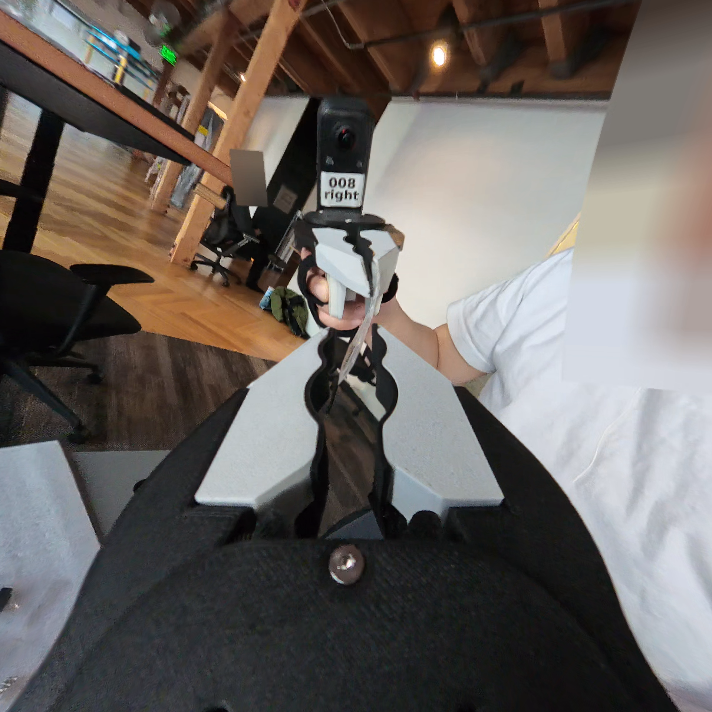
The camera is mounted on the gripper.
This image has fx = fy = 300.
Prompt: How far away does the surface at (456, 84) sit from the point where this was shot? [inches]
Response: 118.6 inches

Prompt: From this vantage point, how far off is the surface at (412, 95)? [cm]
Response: 314.0 centimeters

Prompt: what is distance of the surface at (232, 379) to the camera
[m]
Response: 2.102 meters

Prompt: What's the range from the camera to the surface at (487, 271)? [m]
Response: 2.393 meters

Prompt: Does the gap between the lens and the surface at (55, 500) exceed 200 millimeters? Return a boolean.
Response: true

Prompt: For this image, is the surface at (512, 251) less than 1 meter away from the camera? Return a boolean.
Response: false

